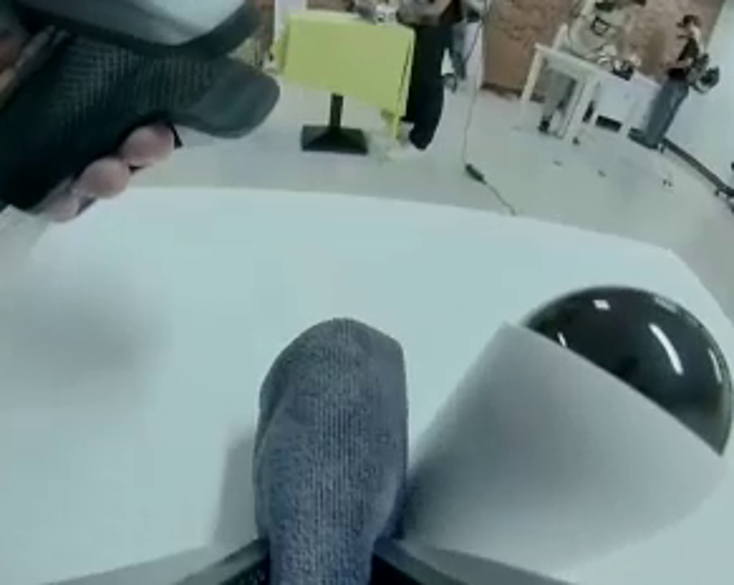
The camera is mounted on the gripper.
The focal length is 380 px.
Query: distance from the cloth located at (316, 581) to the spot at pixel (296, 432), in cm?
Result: approx. 3.6 centimetres
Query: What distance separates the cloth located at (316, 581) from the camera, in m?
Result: approx. 0.065 metres
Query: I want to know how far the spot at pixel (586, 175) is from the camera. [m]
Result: approx. 2.812 metres
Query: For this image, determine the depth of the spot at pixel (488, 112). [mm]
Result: approx. 3492 millimetres
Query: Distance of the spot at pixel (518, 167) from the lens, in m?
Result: approx. 2.605 metres
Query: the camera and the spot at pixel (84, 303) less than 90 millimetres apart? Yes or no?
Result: no
